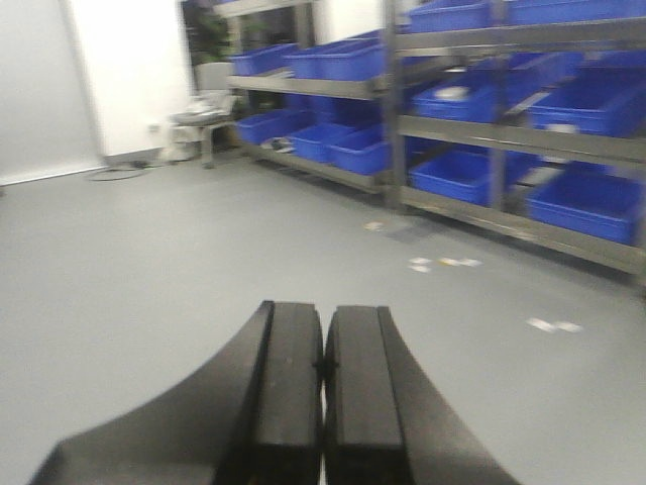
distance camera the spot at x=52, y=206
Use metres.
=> About 3.495 m from the camera.
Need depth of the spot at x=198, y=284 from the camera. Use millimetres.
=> The camera is 2281 mm from the spot at x=198, y=284.
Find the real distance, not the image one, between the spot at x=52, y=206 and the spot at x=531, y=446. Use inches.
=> 130.3 in or so.
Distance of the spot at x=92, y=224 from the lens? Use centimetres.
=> The camera is 308.1 cm from the spot at x=92, y=224.
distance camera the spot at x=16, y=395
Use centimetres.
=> Close to 167.8 cm.
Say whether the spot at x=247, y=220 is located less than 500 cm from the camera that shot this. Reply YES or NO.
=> YES.
